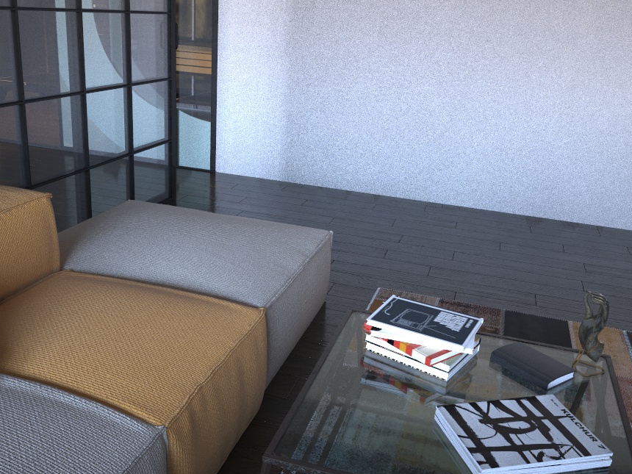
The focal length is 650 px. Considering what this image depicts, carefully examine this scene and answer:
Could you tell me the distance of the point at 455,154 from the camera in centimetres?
462

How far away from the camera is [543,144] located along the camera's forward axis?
4.43 meters

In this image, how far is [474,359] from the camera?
1762 millimetres

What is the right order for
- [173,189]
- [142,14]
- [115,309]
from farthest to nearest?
[173,189] > [142,14] > [115,309]

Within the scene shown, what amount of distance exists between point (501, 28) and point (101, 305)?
11.2 feet

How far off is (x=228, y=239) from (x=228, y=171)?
2.67 m

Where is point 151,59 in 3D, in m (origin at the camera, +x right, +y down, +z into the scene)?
(-0.94, -1.01, 3.72)

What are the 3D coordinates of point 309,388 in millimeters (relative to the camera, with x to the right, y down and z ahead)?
(-17, 366, 1575)

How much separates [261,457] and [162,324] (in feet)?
1.65

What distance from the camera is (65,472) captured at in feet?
4.18

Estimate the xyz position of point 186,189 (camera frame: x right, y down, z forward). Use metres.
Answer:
(-0.92, -0.33, 4.63)

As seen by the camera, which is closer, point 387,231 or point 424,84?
point 387,231

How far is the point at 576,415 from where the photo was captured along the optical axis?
154 centimetres

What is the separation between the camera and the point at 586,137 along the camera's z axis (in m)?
4.34

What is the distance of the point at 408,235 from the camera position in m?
4.01

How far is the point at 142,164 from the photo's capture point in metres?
3.81

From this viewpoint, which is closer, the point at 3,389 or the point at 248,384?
the point at 3,389

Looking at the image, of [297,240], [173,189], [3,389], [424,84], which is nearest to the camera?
[3,389]

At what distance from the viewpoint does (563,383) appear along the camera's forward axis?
1673 mm

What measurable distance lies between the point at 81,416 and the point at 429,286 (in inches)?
84.1

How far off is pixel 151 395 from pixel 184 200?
293 centimetres

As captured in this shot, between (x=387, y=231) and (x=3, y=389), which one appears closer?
(x=3, y=389)

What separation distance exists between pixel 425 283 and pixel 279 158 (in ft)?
6.78
